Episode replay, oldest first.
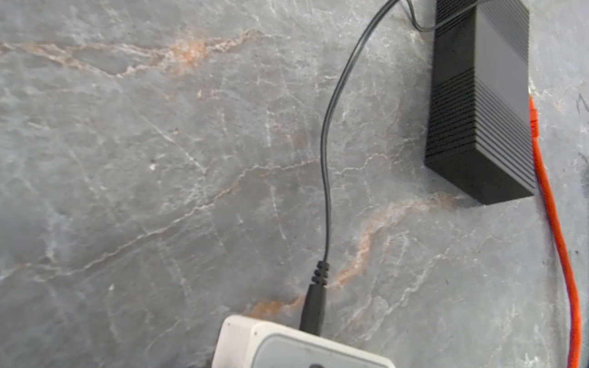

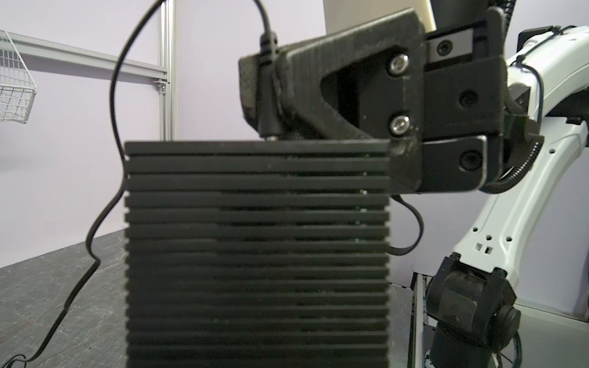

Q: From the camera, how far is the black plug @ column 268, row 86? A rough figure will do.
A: 0.09 metres
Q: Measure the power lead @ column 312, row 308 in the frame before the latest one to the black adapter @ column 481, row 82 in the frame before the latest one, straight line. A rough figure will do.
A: 0.16 metres
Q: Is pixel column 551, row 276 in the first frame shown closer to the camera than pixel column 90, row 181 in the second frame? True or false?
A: true
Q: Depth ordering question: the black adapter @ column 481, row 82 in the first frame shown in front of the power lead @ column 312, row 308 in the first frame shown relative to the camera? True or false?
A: false
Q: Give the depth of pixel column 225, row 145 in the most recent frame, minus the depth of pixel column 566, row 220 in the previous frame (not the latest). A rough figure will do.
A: -0.24 metres
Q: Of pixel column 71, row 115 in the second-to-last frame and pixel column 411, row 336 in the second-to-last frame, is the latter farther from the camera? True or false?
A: true
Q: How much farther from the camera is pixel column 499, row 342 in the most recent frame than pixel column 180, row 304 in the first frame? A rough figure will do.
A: 0.26 metres
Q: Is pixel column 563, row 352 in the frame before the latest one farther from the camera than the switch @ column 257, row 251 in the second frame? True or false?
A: true
